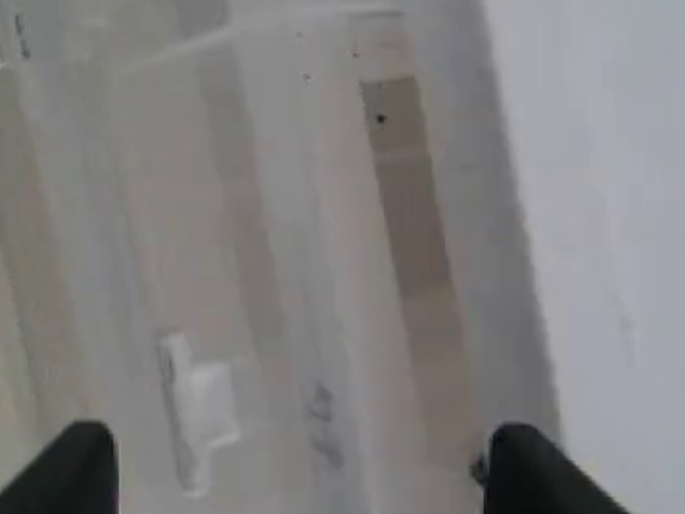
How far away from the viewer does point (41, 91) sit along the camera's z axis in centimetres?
32.7

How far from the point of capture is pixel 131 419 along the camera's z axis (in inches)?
13.55

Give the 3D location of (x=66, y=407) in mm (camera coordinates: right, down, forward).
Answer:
(-97, 53, 332)

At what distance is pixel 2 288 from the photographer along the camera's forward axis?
0.319 metres

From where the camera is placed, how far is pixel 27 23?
32.4cm

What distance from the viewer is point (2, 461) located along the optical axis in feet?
1.048

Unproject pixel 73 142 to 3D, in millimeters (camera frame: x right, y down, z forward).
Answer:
(-95, -41, 334)

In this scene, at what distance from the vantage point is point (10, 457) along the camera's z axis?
1.053 ft

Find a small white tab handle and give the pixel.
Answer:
(198,401)

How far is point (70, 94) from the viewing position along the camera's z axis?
332mm

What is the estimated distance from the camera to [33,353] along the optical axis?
325 mm
